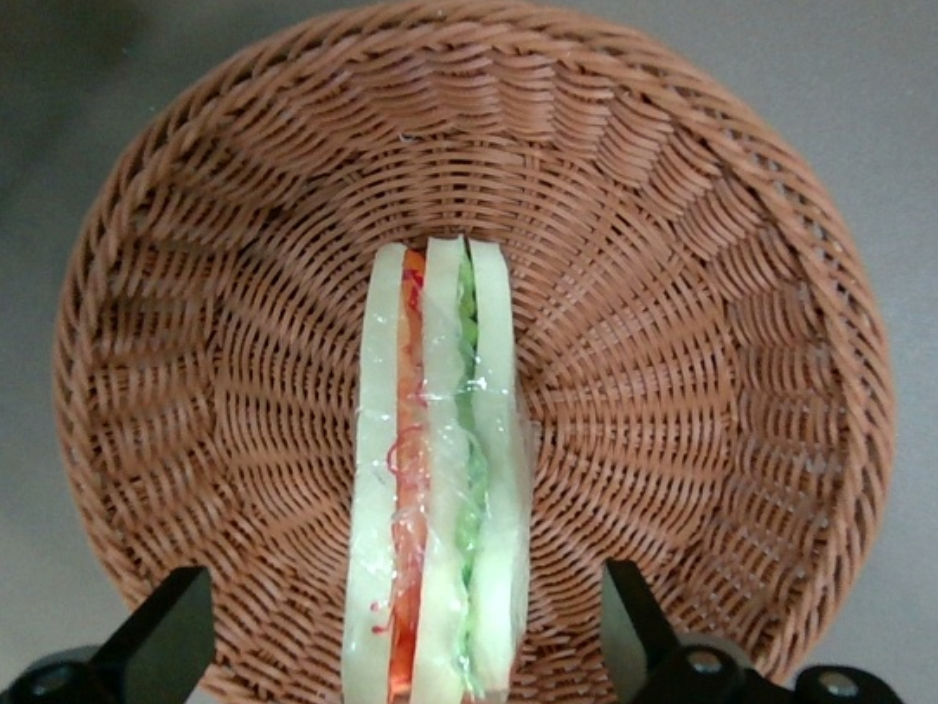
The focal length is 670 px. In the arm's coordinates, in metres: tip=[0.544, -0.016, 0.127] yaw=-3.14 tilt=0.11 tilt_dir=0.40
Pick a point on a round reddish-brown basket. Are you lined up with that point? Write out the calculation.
Round reddish-brown basket: pixel (705, 371)
Spot straight below the gripper: (462, 529)
Error right in the image ≈ 0.081 m
Error up in the image ≈ 0.025 m
Image right, in the arm's axes = (cos(yaw), sin(yaw)) = (cos(-3.14), sin(-3.14)) = (-1.000, -0.002)
Image up, in the arm's axes = (-sin(yaw), cos(yaw)) = (0.002, -1.000)
Move = error right · image right + error up · image up = 0.081 · (-1.000, -0.002) + 0.025 · (0.002, -1.000) = (-0.081, -0.025) m
Target = tip + move = (0.544, -0.016) + (-0.081, -0.025) = (0.463, -0.041) m
Length of the move = √((-0.081)² + (-0.025)²) = 0.085 m
Lined up (within 0.02 m)? 0.085 ≥ 0.02, so no
